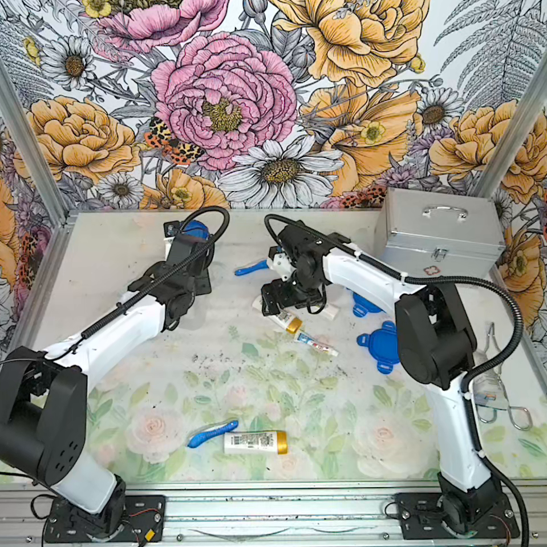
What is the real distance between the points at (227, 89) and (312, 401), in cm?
70.9
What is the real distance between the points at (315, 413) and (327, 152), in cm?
63.7
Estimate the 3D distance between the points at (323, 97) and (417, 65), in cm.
21.1
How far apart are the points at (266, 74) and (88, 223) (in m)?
0.638
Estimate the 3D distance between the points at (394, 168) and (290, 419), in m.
0.704
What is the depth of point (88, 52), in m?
0.924
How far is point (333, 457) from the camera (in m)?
0.824
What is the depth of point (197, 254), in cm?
71.3
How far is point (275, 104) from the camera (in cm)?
101.8
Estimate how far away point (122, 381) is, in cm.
91.8
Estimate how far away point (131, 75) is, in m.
0.966
